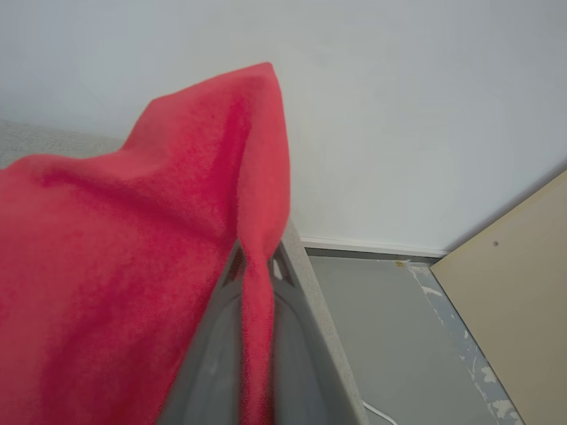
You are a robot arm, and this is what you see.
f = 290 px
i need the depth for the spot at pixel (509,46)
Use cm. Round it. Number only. 44
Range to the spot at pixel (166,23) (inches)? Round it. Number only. 12
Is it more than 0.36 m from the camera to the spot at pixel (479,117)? Yes.
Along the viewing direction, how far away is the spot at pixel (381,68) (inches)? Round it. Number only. 16
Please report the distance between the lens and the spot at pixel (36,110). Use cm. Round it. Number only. 33
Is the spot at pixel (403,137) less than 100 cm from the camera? Yes.
